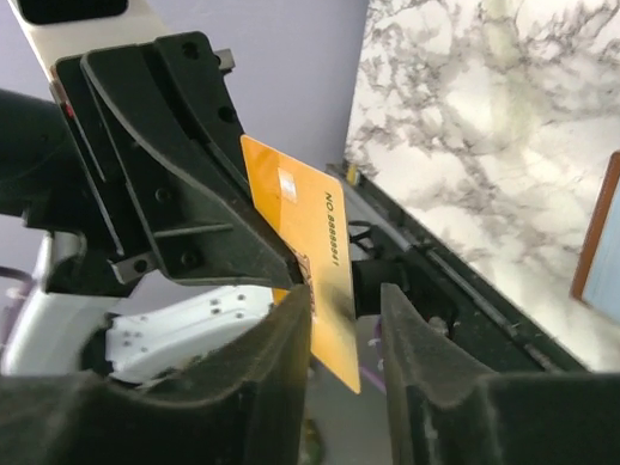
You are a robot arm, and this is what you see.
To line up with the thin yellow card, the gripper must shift left.
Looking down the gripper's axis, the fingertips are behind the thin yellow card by 1.8 cm.
